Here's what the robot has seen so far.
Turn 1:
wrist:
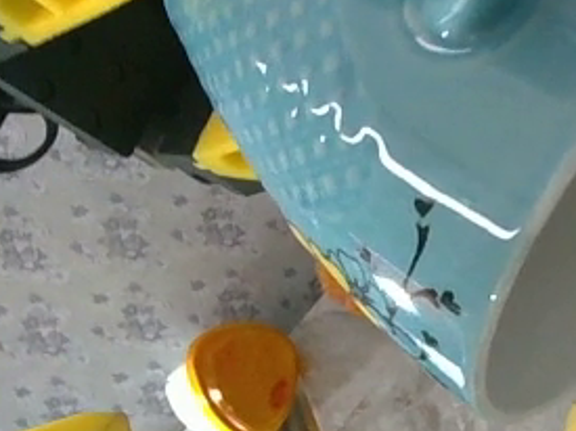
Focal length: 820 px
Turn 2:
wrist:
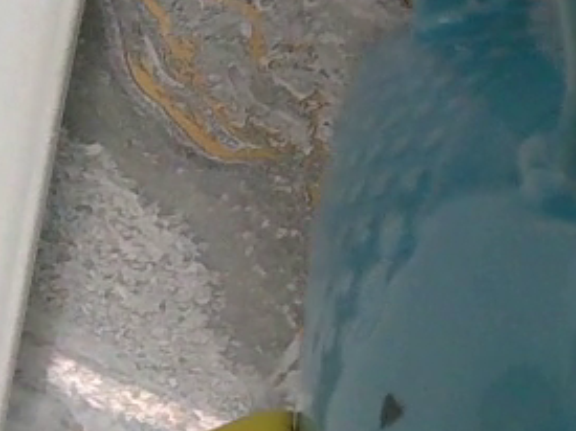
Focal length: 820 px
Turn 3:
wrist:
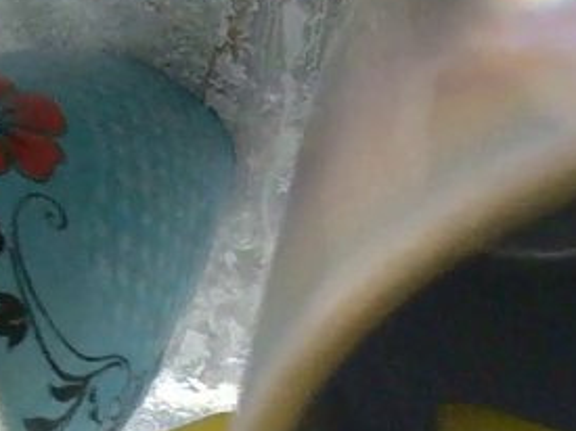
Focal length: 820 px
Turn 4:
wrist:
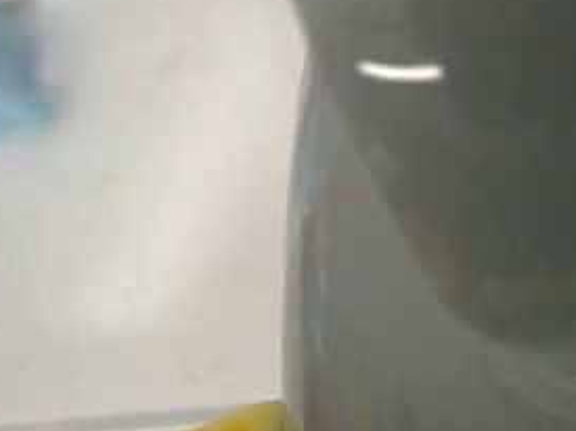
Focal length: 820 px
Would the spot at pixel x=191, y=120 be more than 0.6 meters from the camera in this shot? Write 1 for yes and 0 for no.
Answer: 0
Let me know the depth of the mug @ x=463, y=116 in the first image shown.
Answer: 0.10 meters.
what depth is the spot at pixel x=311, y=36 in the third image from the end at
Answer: 0.16 meters.
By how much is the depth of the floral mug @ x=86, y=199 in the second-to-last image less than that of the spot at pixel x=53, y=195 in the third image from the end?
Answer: 0.04 meters.
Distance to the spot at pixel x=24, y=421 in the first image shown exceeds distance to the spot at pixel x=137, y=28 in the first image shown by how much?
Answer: 0.56 meters.
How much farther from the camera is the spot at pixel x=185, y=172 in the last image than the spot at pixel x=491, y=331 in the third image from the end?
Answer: 0.37 meters.
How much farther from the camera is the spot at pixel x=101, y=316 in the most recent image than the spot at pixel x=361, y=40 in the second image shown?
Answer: 0.27 meters.
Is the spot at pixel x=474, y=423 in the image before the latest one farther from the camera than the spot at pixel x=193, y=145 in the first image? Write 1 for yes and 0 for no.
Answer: 0
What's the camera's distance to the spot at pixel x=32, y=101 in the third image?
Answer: 0.14 meters.
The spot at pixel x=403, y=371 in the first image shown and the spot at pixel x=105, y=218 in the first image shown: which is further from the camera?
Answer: The spot at pixel x=105, y=218 in the first image shown.
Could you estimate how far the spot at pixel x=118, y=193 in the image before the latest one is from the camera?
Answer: 0.14 meters.
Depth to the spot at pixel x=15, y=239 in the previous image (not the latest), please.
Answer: 0.11 meters.
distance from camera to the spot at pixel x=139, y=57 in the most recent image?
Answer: 0.47 meters.
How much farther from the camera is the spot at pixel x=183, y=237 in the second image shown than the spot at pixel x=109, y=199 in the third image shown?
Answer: 0.04 meters.
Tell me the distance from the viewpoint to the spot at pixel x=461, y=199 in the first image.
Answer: 0.10 meters.
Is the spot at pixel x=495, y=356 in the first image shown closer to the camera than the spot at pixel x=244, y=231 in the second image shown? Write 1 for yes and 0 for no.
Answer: 1
